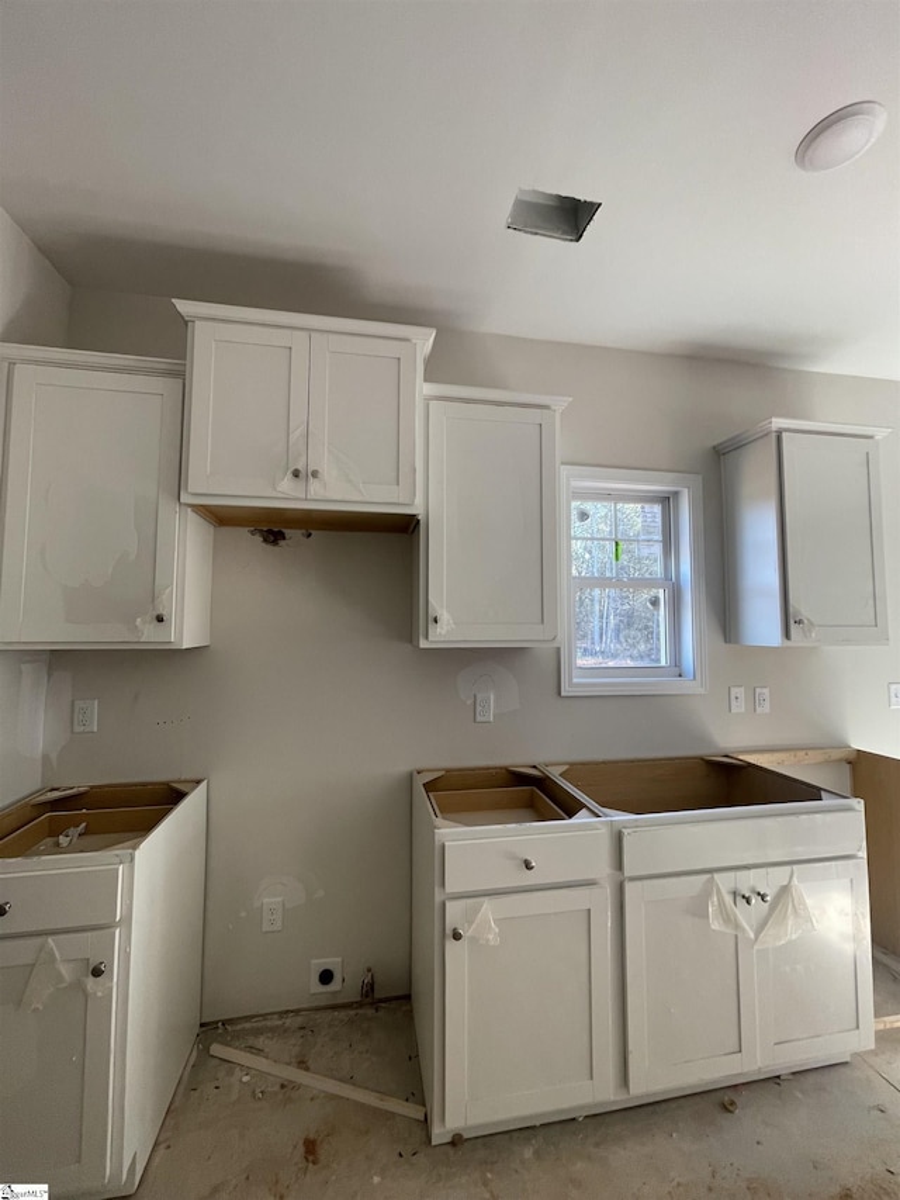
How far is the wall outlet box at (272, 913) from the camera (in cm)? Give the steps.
Opposite edges: (272, 897), (272, 933)
Actual span ≈ 13.5 cm
Span in pixels = 933 - 897 = 36 px
Focal length ≈ 510 px
Depth = focal length * actual span / span in pixels = 510 * 13.5 / 36 = 191.2 cm
